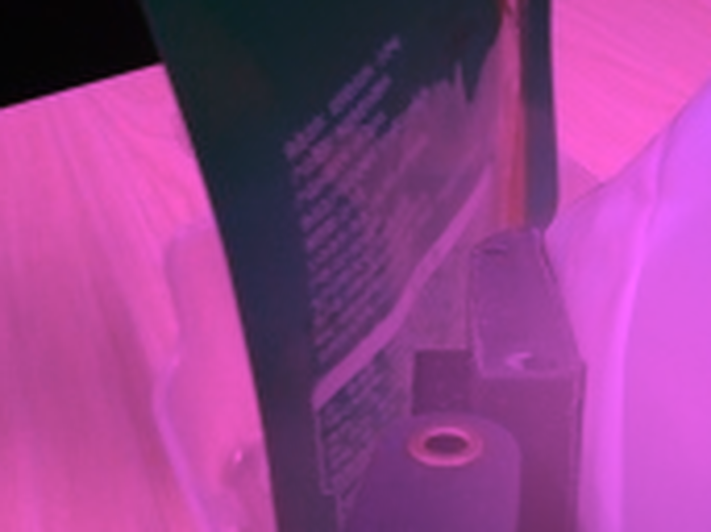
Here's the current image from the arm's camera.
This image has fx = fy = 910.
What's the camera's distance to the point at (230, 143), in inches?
5.3 inches

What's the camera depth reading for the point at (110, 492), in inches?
12.7 inches

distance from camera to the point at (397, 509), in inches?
2.6 inches

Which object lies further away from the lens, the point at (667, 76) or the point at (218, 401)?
the point at (667, 76)

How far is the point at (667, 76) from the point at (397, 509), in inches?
18.2 inches

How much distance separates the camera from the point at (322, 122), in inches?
5.9 inches

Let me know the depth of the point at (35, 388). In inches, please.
14.4 inches

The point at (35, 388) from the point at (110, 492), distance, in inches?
2.6 inches

